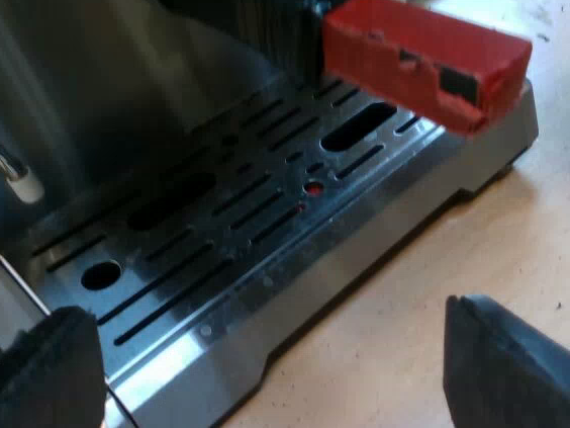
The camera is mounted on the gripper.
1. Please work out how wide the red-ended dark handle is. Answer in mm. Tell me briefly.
The red-ended dark handle measures 24 millimeters across.
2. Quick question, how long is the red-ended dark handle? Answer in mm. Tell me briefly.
The true length of the red-ended dark handle, not its pixel size, is 49 millimeters.
